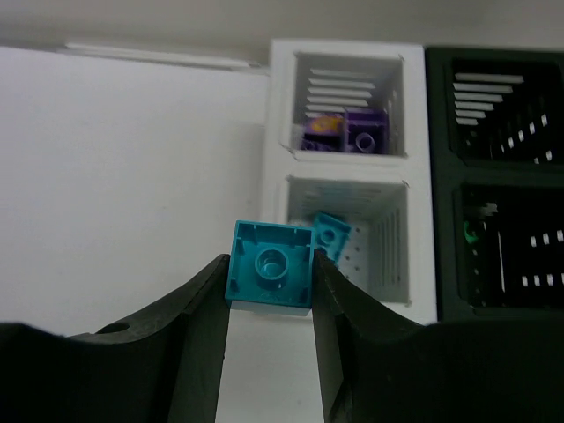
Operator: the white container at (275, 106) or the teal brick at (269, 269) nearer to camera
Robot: the teal brick
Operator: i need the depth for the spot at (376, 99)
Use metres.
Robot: 0.282 m
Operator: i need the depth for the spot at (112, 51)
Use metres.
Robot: 0.396 m
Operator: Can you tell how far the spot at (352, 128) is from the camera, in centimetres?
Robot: 27.0 cm
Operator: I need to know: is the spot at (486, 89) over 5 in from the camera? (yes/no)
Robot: yes
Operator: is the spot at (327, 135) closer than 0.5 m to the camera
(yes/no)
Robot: yes
